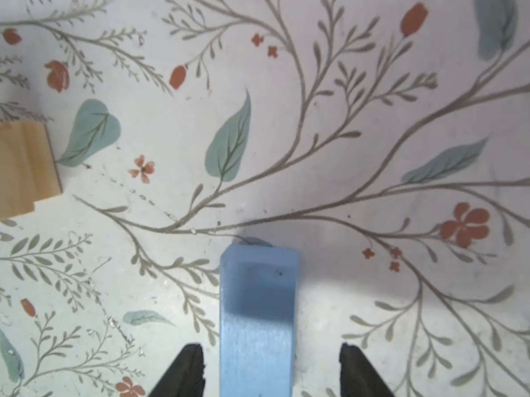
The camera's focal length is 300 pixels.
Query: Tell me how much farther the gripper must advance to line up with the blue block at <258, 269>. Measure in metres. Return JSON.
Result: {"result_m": 0.022}
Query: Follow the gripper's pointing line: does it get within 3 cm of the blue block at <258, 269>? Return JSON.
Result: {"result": true}
